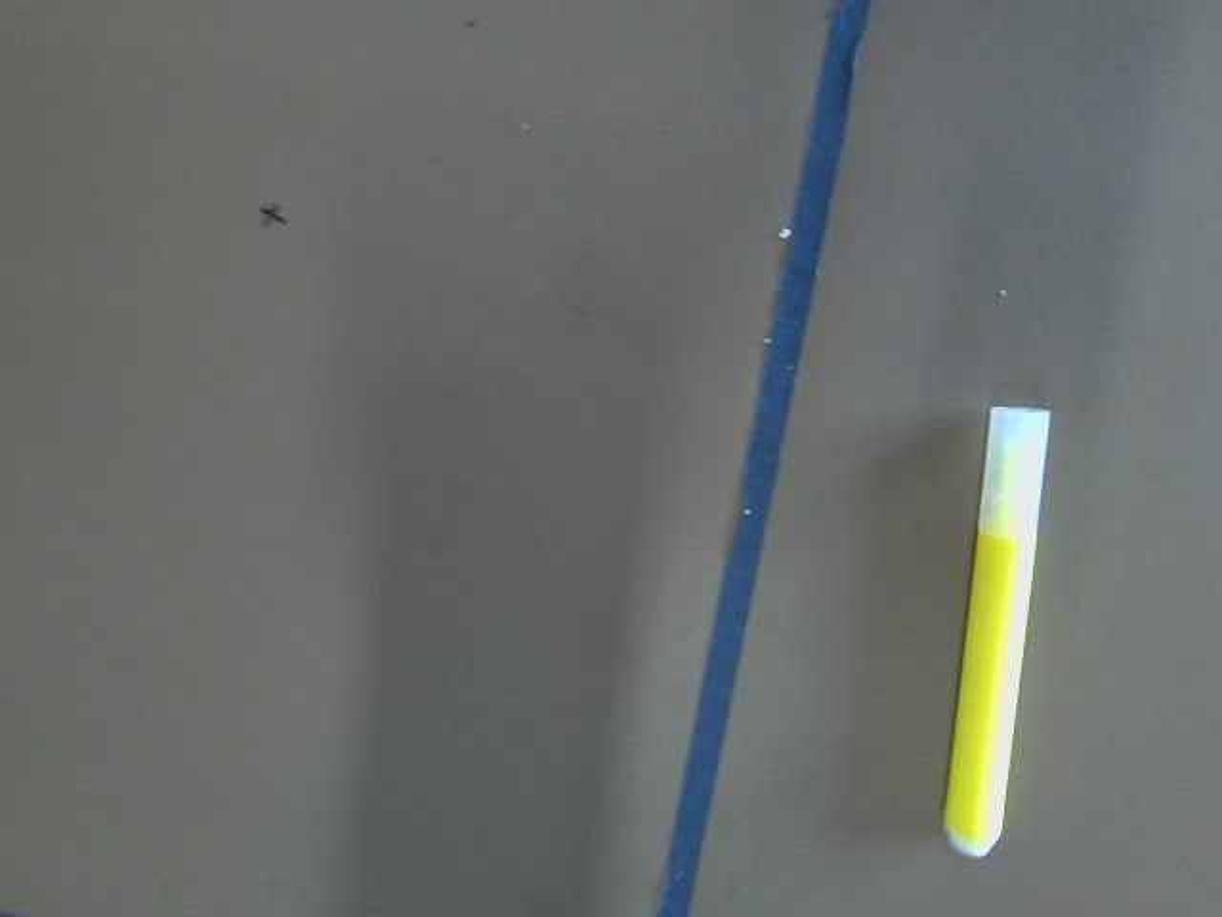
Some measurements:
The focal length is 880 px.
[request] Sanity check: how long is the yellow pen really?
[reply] approx. 5.2 inches
